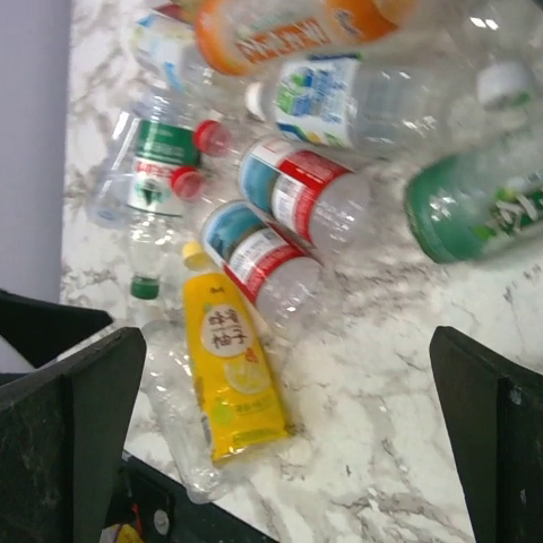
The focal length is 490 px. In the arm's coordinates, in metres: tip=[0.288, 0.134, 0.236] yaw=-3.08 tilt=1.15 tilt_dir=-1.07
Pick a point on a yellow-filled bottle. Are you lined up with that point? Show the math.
Yellow-filled bottle: pixel (238, 398)
Where the gripper would land if lowered vertically: (529, 325)
Error right in the picture ≈ -0.218 m
Error up in the picture ≈ -0.060 m
Picture right, in the arm's axes = (cos(yaw), sin(yaw)) = (cos(-3.08), sin(-3.08)) = (-0.998, -0.062)
Picture up, in the arm's axes = (-sin(yaw), cos(yaw)) = (0.062, -0.998)
Move = error right * picture right + error up * picture up = -0.218 * (-0.998, -0.062) + (-0.060) * (0.062, -0.998) = (0.214, 0.073) m
Target = tip + move = (0.288, 0.134) + (0.214, 0.073) = (0.502, 0.207) m
Length of the move = sqrt(0.214^2 + 0.073^2) = 0.226 m
Lined up (within 0.02 m)? 0.226 >= 0.02, so no
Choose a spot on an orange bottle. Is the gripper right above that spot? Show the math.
Orange bottle: pixel (251, 31)
Where the gripper would land if lowered vertically: (529, 325)
Error right in the picture ≈ -0.142 m
Error up in the picture ≈ 0.209 m
Picture right, in the arm's axes = (cos(yaw), sin(yaw)) = (cos(-3.08), sin(-3.08)) = (-0.998, -0.062)
Picture up, in the arm's axes = (-sin(yaw), cos(yaw)) = (0.062, -0.998)
Move = error right * picture right + error up * picture up = -0.142 * (-0.998, -0.062) + 0.209 * (0.062, -0.998) = (0.155, -0.200) m
Target = tip + move = (0.288, 0.134) + (0.155, -0.200) = (0.443, -0.066) m
Length of the move = sqrt(0.155^2 + (-0.200)^2) = 0.253 m
Lined up (within 0.02 m)? 0.253 >= 0.02, so no
